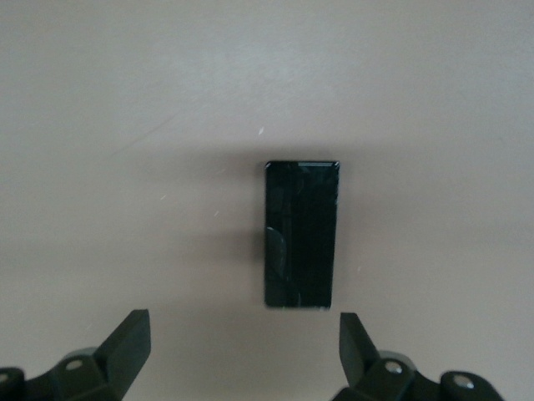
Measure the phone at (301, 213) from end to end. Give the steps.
Physical size ~ 15.5 cm
Edges: (300, 307), (302, 161)
Apparent size = sqrt((302 - 300)**2 + (307 - 161)**2) = 146 px
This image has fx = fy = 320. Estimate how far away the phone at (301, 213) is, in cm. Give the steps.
Depth = focal length * physical size / apparent size = 320 * 15.5 / 146 = 34.0 cm
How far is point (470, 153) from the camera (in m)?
0.317
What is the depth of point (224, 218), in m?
0.331
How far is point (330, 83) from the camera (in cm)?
29.9
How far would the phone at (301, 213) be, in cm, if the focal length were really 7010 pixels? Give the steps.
Depth = focal length * physical size / apparent size = 7010 * 15.5 / 146 = 744.2 cm
